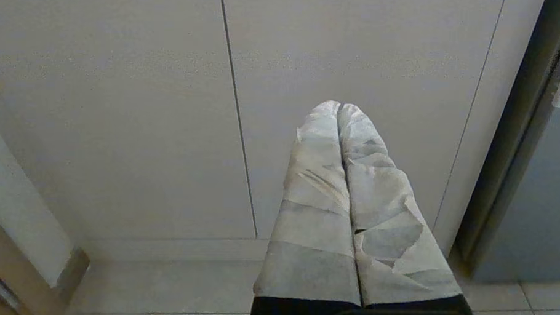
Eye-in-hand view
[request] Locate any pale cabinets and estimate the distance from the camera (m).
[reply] <92, 66>, 0.746 m
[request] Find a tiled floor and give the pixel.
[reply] <184, 295>
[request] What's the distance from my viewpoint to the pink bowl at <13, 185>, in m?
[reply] I can't tell, because I don't see any pink bowl.
